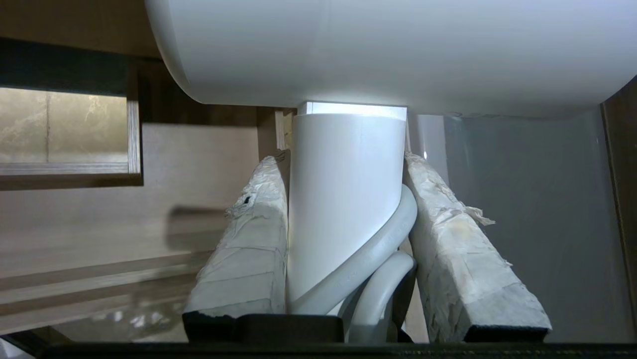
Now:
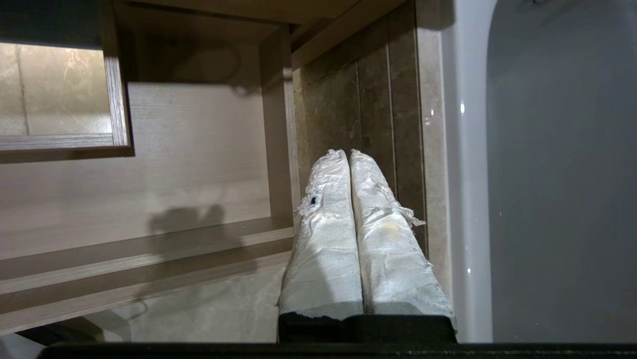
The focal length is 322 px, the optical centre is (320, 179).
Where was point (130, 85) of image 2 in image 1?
[144, 125]
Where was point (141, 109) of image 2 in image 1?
[152, 145]
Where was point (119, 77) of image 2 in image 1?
[138, 117]
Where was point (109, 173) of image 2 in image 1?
[120, 200]
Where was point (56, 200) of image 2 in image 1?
[71, 223]
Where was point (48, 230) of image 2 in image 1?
[61, 250]
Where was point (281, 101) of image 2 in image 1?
[274, 137]
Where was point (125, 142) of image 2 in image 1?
[138, 171]
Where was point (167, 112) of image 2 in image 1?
[174, 148]
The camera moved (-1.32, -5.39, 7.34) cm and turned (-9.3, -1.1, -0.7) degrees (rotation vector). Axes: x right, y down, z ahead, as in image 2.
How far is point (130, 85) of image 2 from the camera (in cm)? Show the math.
Match in image 1: (144, 125)
Lens distortion: small
With the camera's turn undone = (144, 125) rotated by (9.3, 1.1, 0.7) degrees = (146, 68)
Shift in y = 68 − 85 = -17 px
Pixels from centre = 68 − 179 = -111 px
Depth = (focal length × move down − pixels from centre × move ahead) / shift = (322 × (-5.39) − (-111) × 7.34) / (-17) = (-1735.58 − (-814.74)) / (-17) = -920.84 / (-17) = 54.2 cm
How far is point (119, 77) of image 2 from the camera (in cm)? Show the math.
Match in image 1: (138, 117)
Lens distortion: small
With the camera's turn undone = (138, 117) rotated by (9.3, 1.1, 0.7) degrees = (139, 59)
Shift in x = 139 − 119 = 20 px
Pixels from centre = 139 − 320 = -181 px
Depth = (focal length × move right − pixels from centre × move ahead) / shift = (322 × (-1.32) − (-181) × 7.34) / 20 = (-425.04 − (-1328.54)) / 20 = 903.5 / 20 = 45.2 cm
